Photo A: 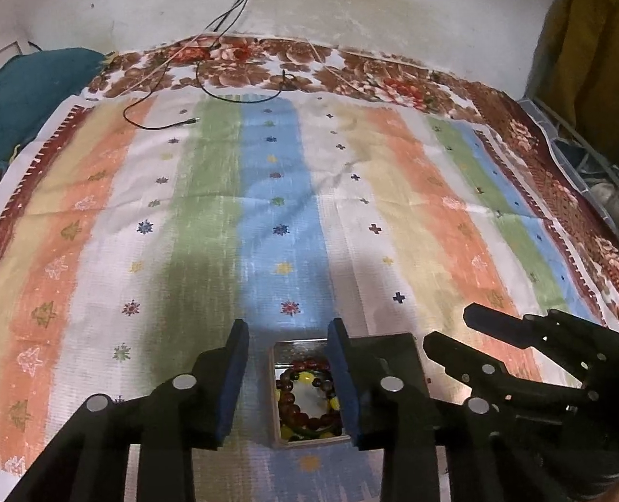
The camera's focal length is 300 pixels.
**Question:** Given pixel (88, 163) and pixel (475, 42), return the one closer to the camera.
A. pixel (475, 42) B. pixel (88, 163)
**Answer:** B. pixel (88, 163)

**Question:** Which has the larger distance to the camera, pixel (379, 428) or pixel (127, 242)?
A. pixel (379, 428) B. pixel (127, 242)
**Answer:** B. pixel (127, 242)

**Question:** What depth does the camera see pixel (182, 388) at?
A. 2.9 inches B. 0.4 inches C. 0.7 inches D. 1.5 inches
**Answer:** A. 2.9 inches

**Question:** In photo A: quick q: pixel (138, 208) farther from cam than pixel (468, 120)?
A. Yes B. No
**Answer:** B. No

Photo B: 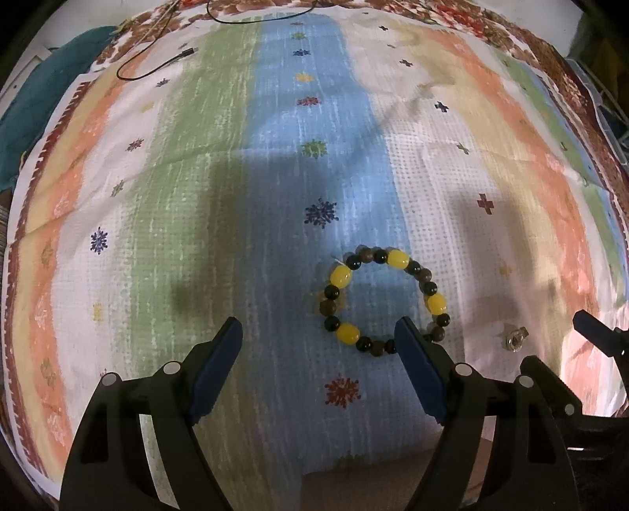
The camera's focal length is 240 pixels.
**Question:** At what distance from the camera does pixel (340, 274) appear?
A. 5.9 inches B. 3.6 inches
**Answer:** A. 5.9 inches

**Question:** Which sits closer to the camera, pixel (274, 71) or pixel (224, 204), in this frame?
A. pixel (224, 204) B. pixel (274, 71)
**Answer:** A. pixel (224, 204)

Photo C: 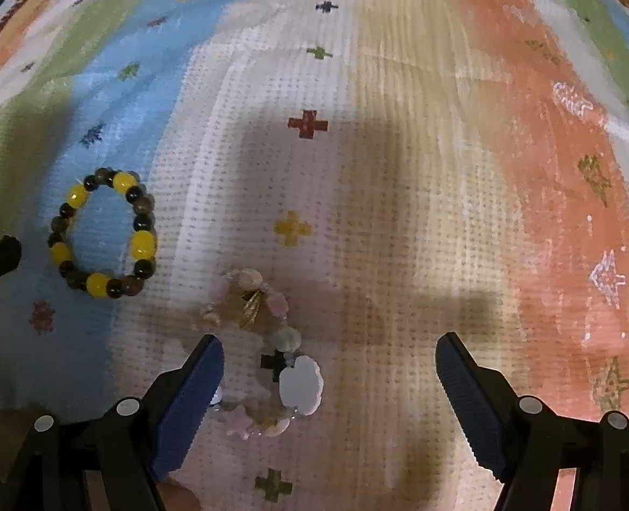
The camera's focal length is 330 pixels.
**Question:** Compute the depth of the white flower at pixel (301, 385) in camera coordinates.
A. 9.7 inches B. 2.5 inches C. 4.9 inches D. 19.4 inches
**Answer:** C. 4.9 inches

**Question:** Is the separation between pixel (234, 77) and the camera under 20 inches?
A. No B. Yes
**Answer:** B. Yes

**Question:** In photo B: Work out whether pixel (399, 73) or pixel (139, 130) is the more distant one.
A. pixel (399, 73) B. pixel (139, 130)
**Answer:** A. pixel (399, 73)

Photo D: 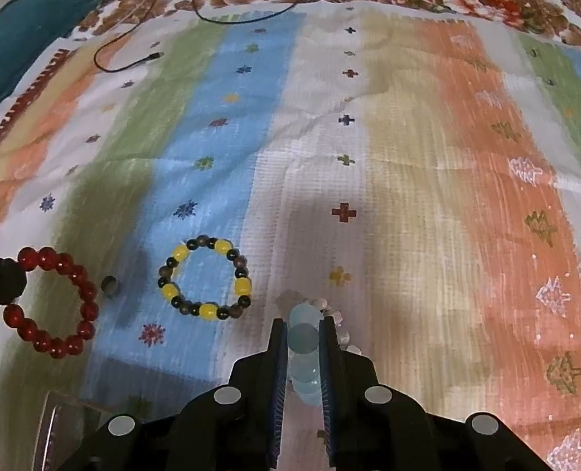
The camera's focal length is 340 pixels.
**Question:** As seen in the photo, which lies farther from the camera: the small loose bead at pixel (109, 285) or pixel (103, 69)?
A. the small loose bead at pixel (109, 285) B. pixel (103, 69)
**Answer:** B. pixel (103, 69)

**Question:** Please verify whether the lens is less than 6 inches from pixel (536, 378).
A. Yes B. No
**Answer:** B. No

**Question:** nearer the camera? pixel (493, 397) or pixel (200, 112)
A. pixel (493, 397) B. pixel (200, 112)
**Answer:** A. pixel (493, 397)

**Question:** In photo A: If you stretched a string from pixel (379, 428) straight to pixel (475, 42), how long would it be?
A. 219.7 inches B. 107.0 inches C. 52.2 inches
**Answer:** C. 52.2 inches

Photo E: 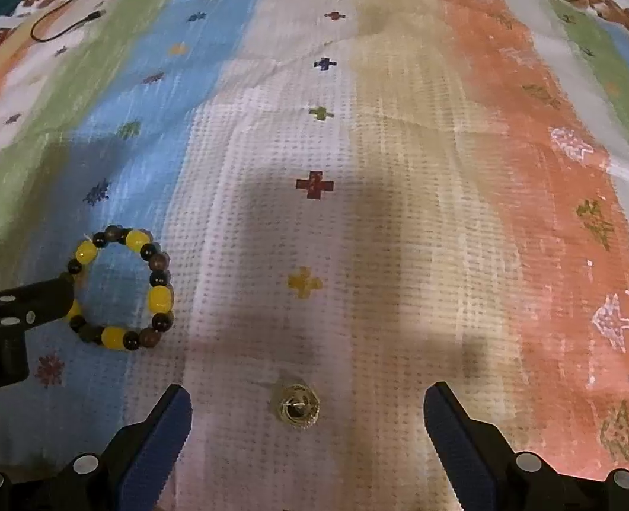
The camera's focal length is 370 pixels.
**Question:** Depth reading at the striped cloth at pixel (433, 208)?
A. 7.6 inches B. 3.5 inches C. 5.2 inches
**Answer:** A. 7.6 inches

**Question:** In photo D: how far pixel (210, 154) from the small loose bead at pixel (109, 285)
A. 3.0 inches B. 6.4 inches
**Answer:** B. 6.4 inches

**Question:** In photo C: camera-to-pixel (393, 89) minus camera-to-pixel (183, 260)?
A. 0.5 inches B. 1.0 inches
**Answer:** B. 1.0 inches

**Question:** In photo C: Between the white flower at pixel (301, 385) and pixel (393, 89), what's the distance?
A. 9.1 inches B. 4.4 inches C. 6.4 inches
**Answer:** C. 6.4 inches

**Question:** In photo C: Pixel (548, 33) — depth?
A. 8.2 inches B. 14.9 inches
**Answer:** A. 8.2 inches

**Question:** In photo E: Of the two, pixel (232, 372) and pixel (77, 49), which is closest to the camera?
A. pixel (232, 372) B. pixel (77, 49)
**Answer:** A. pixel (232, 372)

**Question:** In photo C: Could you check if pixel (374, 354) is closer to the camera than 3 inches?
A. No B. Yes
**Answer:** A. No

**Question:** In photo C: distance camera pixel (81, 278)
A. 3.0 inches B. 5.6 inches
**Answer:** B. 5.6 inches

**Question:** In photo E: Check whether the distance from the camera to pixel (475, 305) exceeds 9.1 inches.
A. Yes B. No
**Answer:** B. No

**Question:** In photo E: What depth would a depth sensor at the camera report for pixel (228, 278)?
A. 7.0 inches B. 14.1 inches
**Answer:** A. 7.0 inches

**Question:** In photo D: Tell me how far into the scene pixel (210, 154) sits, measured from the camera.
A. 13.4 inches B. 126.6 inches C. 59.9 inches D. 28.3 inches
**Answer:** A. 13.4 inches

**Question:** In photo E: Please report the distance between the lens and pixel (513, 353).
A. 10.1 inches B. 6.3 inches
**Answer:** B. 6.3 inches

